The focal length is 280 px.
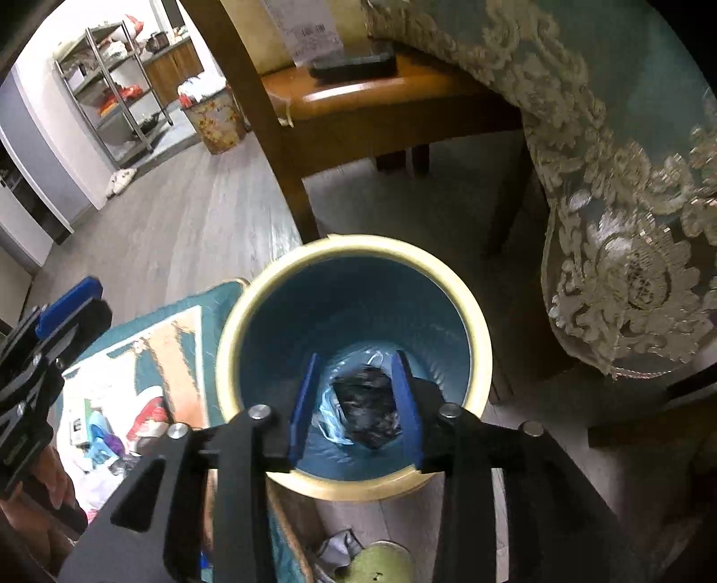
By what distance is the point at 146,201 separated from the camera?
3.295ft

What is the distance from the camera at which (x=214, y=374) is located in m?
0.27

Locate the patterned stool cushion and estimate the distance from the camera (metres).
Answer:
(170, 332), 0.313 metres

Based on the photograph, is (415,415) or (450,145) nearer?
(415,415)

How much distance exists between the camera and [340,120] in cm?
21.8

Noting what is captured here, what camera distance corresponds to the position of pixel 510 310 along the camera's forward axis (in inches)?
19.84

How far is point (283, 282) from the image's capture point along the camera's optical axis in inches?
11.85

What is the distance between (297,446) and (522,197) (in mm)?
494

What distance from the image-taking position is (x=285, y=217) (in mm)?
728

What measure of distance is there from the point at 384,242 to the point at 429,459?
248 mm

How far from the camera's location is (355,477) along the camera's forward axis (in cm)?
20.3

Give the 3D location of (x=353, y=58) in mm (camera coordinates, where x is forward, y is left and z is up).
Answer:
(184, 2, 215)

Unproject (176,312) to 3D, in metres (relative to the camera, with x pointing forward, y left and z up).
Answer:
(0.325, 0.251, -0.027)

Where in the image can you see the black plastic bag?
(365, 406)

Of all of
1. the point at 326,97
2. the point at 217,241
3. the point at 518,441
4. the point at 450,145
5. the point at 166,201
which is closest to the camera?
the point at 518,441

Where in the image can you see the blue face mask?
(329, 414)

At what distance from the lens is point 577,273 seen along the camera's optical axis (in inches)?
5.83

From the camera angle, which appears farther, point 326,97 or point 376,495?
point 326,97

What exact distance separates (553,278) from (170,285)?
2.856 feet

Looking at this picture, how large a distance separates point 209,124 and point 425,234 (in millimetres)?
1018
